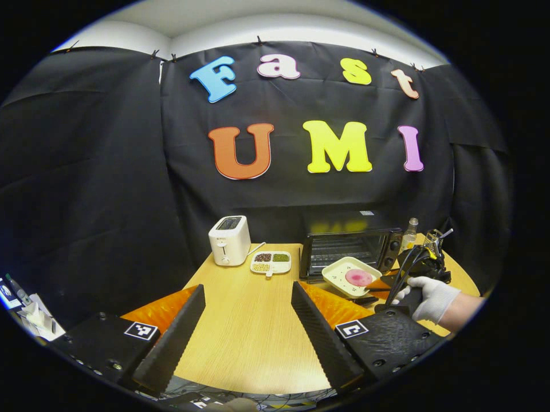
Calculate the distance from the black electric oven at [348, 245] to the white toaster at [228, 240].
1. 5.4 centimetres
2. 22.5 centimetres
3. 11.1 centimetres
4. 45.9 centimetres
4
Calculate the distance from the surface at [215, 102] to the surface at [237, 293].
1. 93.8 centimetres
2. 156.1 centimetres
1
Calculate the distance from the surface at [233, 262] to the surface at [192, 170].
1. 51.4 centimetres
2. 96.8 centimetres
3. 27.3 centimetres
1
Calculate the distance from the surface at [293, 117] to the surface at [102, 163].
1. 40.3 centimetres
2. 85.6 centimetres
2
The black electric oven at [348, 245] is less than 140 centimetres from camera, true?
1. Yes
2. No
1
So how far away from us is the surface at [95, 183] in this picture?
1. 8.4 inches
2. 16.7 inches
2
